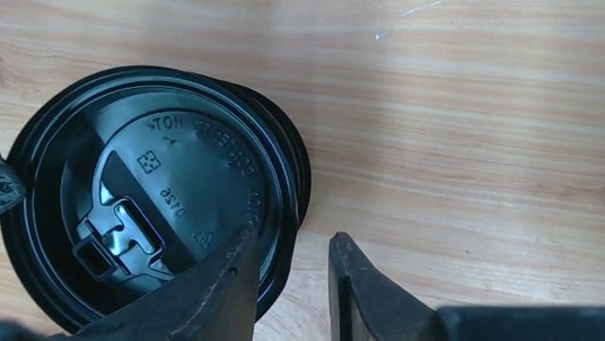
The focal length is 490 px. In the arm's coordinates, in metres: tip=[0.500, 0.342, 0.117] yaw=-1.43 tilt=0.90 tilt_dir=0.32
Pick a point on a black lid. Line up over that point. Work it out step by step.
Black lid: pixel (158, 158)
Going straight down, the gripper lands at: (303, 231)
Gap right in the picture ≈ -0.047 m
Gap up in the picture ≈ 0.024 m
Picture right, in the arm's axes = (cos(yaw), sin(yaw)) = (cos(-1.43), sin(-1.43)) = (0.140, -0.990)
Picture up, in the arm's axes = (-sin(yaw), cos(yaw)) = (0.990, 0.140)
Move = gap right × picture right + gap up × picture up = -0.047 × (0.140, -0.990) + 0.024 × (0.990, 0.140) = (0.017, 0.050) m
New position = tip + move = (0.500, 0.342) + (0.017, 0.050) = (0.517, 0.392) m
Distance to move = √(0.017² + 0.050²) = 0.053 m
Lined up before moving (within 0.02 m)? 0.053 ≥ 0.02, so no
